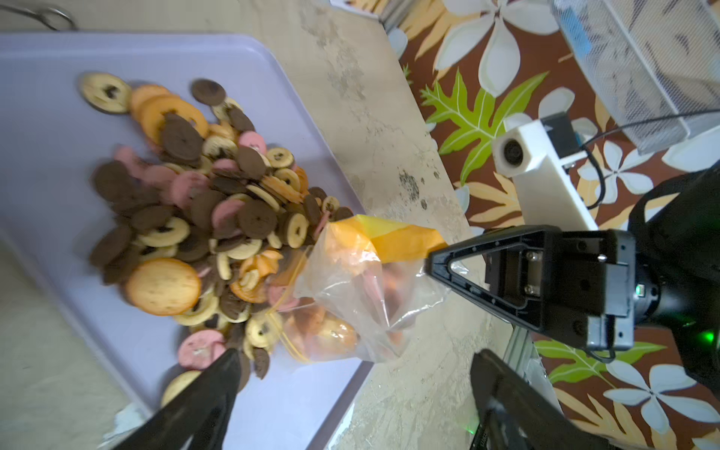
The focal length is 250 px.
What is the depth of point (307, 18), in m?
0.402
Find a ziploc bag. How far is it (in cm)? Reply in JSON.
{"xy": [351, 289], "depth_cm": 16.3}
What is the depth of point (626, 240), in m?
0.143
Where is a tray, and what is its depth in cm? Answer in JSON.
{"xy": [71, 135], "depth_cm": 18.5}
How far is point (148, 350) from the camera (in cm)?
18.1
